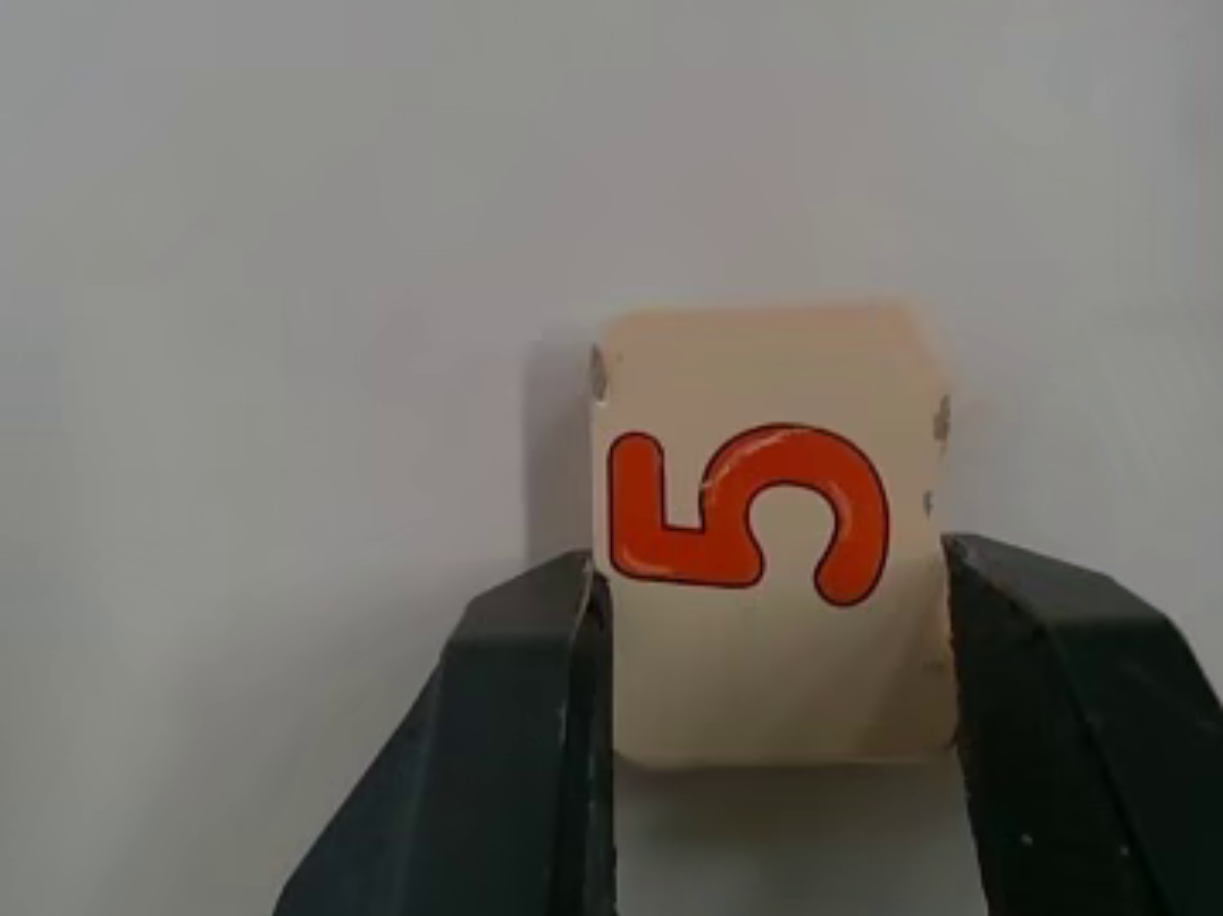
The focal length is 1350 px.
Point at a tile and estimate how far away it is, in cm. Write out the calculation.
Position in the image: (768, 440)
Endpoints: (766, 309), (777, 762)
Apparent size = √((777 − 766)² + (762 − 309)²) = 453 px
True size ≈ 3.4 cm
Depth = focal length × true size / apparent size = 1350 × 3.4 / 453 = 10.1 cm
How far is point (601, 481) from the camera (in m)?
0.100
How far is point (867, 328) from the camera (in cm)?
10.2
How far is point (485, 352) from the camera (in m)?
0.114
